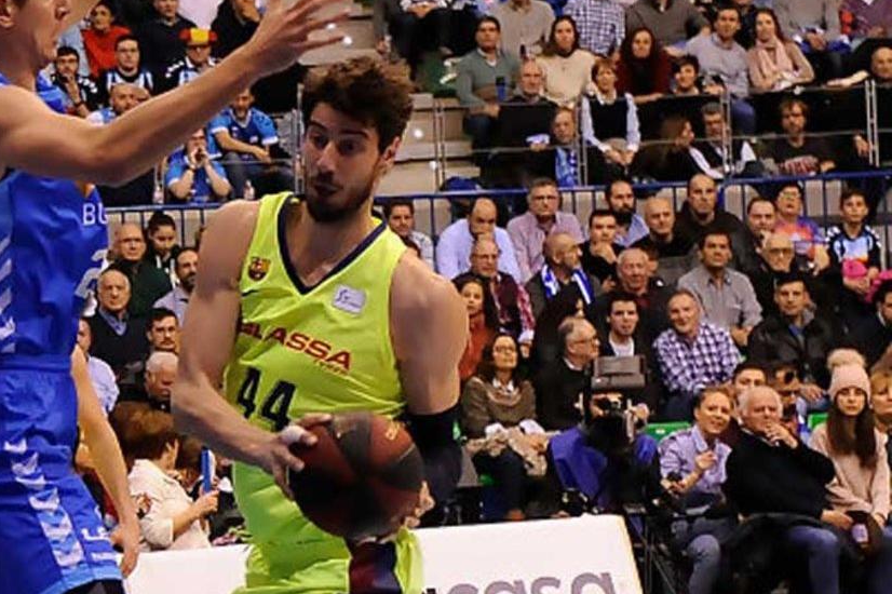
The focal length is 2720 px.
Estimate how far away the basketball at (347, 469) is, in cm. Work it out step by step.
Edge pixels: (287, 476), (425, 476)
True size ≈ 30.8 cm
Size in the image = 425 - 287 = 138 px
Depth = focal length · true size / size in the image = 2720 · 30.8 / 138 = 607.1 cm
